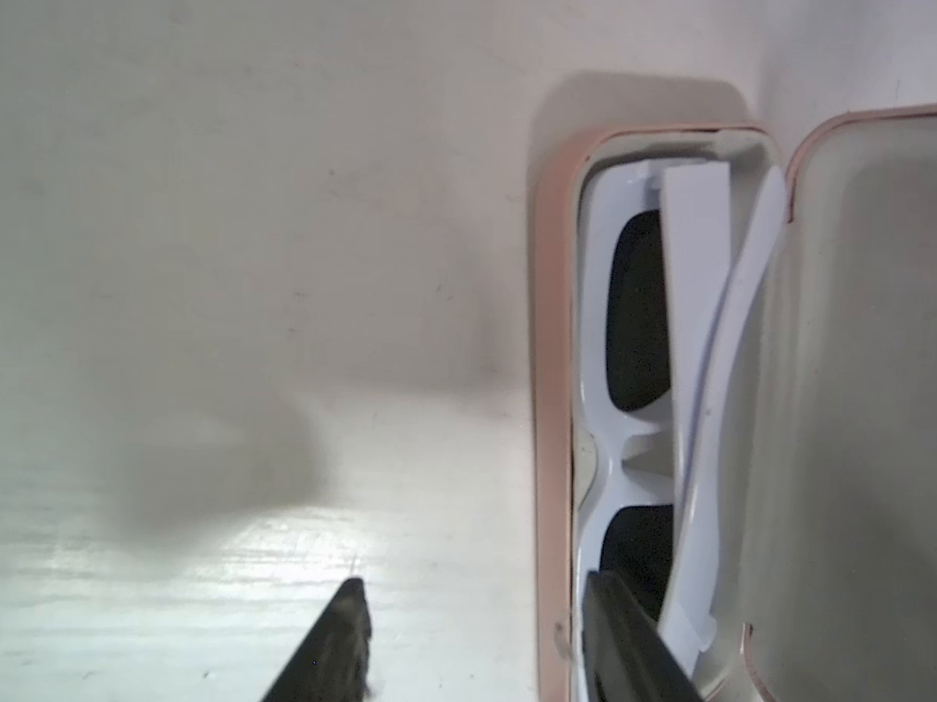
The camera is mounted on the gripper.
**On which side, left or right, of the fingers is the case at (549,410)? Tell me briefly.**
I'd say right.

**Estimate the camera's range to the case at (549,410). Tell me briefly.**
Roughly 0.127 m from the viewpoint.

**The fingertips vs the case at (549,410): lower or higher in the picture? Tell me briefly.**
The fingertips are lower in the picture.

